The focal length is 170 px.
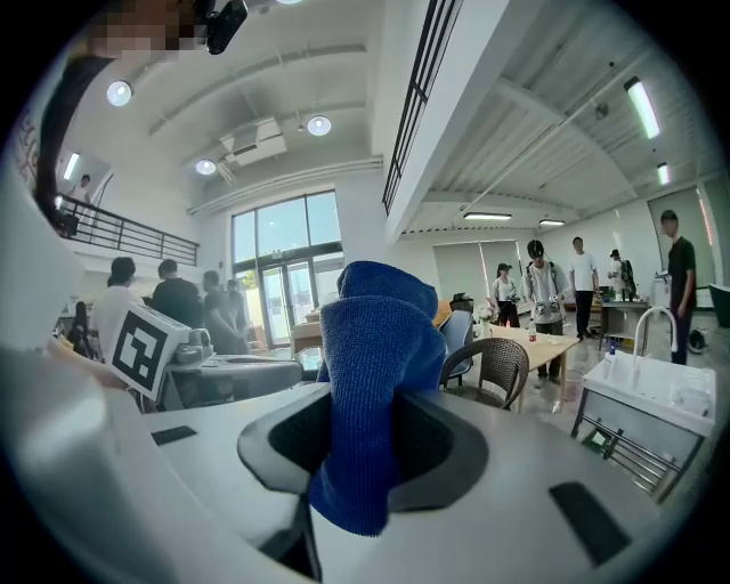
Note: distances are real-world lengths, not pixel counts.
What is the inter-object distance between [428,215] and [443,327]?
2.808 metres

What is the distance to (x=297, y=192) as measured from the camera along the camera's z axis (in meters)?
4.340

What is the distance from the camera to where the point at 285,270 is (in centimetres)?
454.9

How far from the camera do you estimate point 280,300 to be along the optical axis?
4519 millimetres

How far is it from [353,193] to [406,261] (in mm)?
2406

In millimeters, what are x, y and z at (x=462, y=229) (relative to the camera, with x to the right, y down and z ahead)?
(2824, -1959, 4433)

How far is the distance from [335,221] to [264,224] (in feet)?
7.330

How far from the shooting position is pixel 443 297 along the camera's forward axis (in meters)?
4.444

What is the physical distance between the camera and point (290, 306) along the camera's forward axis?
14.867 feet

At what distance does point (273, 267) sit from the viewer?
14.853 feet

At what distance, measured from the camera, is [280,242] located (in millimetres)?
4537

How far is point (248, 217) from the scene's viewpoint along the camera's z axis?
4526 mm

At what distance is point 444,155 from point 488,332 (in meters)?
1.779

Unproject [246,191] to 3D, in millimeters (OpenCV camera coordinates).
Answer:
(-3399, -3048, 3898)

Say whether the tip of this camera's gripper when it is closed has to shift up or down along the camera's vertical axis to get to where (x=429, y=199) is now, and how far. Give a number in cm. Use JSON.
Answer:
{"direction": "up", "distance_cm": 160.0}

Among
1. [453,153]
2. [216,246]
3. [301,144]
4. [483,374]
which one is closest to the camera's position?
[483,374]

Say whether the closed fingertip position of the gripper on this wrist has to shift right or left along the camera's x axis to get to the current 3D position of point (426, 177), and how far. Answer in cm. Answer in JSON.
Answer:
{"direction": "right", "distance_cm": 72.3}

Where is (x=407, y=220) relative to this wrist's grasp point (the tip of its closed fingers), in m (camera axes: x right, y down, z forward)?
(0.785, -1.458, 2.854)

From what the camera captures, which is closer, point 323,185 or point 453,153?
point 453,153

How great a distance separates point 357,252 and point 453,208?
2461 millimetres

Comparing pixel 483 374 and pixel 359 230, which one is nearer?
pixel 483 374

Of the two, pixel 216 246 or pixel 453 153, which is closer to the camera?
pixel 453 153

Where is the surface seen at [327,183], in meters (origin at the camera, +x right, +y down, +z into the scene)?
(-1.059, -3.227, 4.286)

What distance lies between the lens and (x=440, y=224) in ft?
12.874

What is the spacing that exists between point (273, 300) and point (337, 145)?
15.475 feet

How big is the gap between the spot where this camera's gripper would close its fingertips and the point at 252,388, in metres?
0.109

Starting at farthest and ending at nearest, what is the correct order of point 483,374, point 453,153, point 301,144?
point 301,144 → point 453,153 → point 483,374
